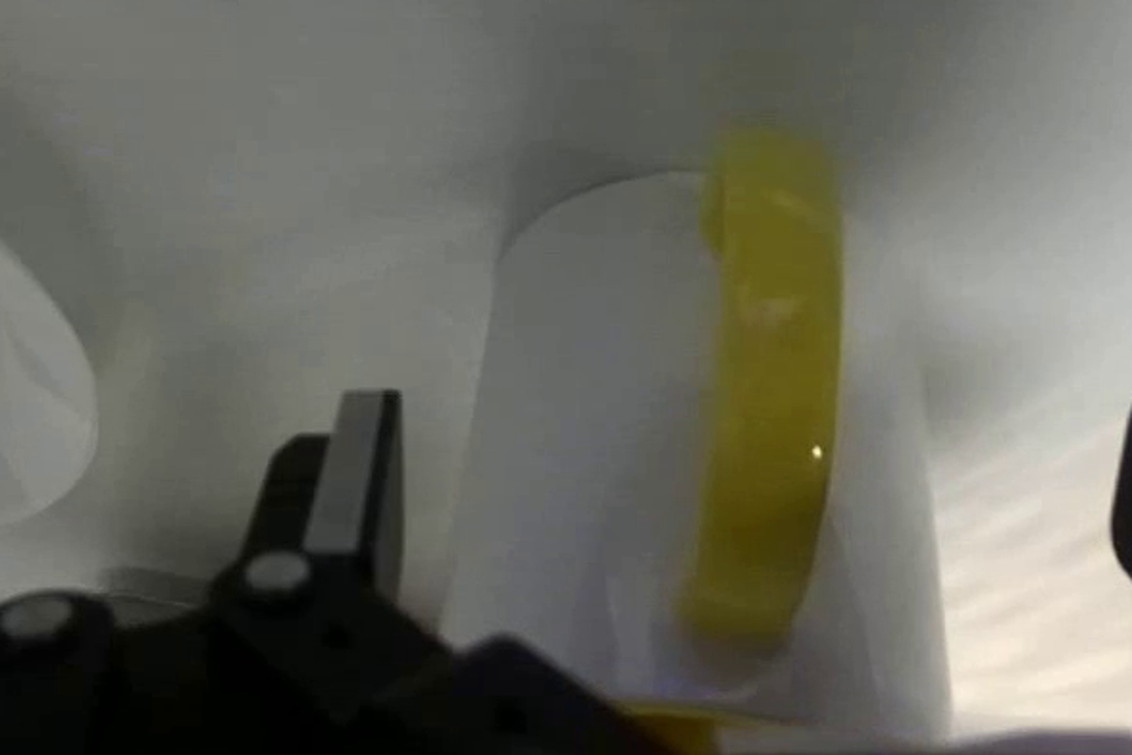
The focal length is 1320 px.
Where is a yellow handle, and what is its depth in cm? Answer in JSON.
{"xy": [767, 195], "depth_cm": 17.7}
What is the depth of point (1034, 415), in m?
0.271
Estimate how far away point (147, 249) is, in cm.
26.5
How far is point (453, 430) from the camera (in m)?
0.305
